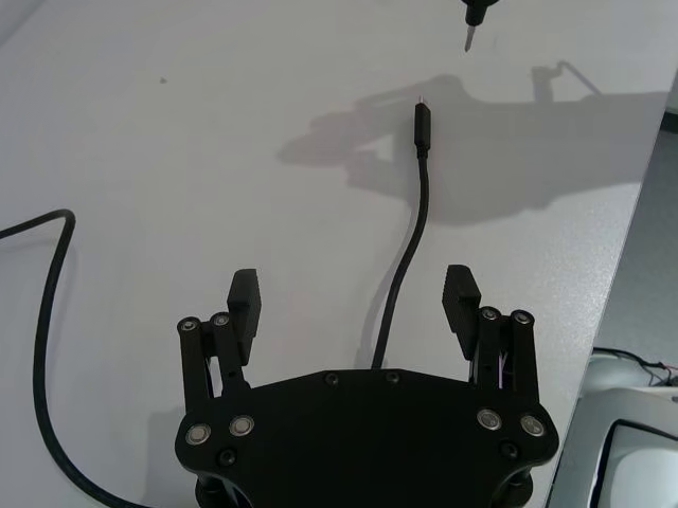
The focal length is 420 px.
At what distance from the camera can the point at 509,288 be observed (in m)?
0.242

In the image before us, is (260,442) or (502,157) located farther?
(502,157)

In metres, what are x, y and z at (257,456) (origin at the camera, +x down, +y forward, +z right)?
(0.048, 0.100, -0.019)

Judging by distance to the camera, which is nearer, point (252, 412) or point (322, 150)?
point (252, 412)

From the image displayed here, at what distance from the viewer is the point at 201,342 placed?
147 mm

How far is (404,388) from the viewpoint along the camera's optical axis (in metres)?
0.116

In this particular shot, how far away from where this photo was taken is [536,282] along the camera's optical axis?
24.4cm

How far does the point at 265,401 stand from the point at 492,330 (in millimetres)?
81

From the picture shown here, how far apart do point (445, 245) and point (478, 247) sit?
0.065 feet

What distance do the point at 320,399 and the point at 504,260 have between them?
17.6 cm

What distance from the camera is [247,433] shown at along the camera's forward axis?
105 millimetres

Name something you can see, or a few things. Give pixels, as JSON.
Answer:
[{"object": "data cable", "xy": [423, 202]}]

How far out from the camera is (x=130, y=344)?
258mm

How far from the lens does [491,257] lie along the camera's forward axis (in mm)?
253

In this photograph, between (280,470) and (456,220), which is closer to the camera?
(280,470)

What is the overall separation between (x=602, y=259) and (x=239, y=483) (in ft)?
0.810

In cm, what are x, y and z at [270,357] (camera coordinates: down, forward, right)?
(5.8, 23.7, -3.8)

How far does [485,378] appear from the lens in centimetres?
13.3
